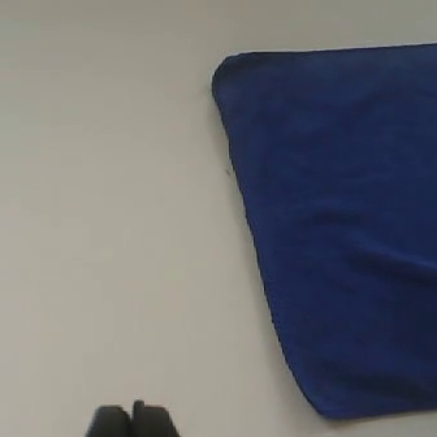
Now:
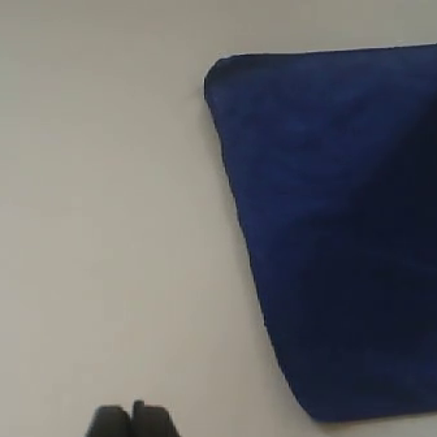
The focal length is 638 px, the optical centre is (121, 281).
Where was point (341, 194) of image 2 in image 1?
[348, 192]
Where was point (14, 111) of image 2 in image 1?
[22, 108]
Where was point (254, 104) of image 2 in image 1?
[261, 102]
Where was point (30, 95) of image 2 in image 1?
[38, 93]
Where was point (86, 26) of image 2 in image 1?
[93, 24]
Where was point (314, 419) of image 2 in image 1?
[323, 417]
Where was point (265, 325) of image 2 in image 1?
[273, 323]
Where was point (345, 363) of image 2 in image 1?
[352, 361]
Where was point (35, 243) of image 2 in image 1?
[43, 240]
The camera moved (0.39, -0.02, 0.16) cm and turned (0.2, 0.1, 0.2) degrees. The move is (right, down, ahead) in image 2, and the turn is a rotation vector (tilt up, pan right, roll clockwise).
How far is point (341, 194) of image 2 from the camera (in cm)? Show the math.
In image 1: (348, 192)
Lens distortion: small
Corrected for the turn = (348, 192) rotated by (-0.2, -0.1, -0.2) degrees = (346, 194)
Disparity in x = 346 - 341 = 5 px, too small to triangulate
Depth by eye ≈ 43.6 cm
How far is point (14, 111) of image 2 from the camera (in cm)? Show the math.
In image 1: (22, 108)
Lens distortion: small
Corrected for the turn = (22, 108) rotated by (-0.2, -0.1, -0.2) degrees = (20, 111)
Disparity in x = 20 - 14 = 6 px, too small to triangulate
Depth by eye ≈ 49.7 cm
